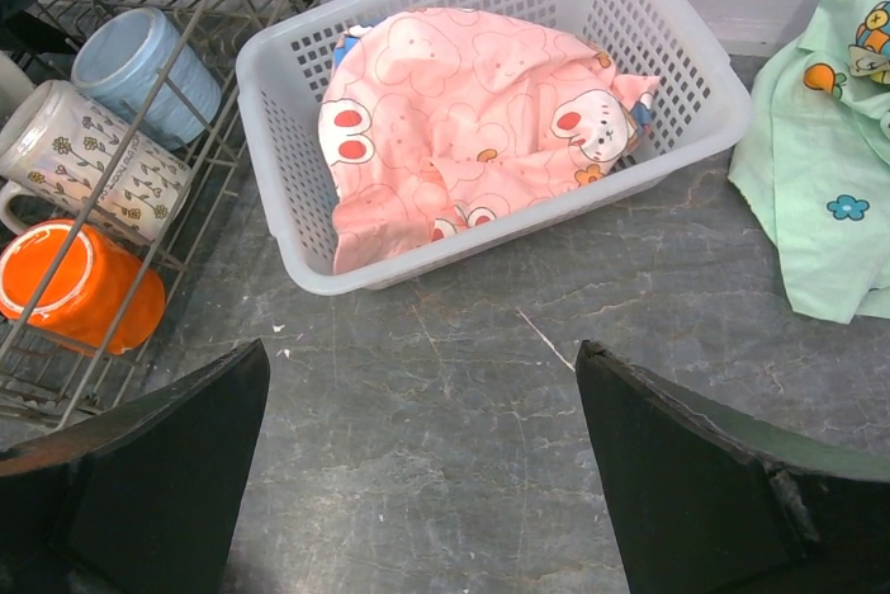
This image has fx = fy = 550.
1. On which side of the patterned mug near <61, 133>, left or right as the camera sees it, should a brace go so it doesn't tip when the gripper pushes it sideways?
left
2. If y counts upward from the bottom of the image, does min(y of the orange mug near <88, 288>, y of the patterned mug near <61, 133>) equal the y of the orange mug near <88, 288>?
yes
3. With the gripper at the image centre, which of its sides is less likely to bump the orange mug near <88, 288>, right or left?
right
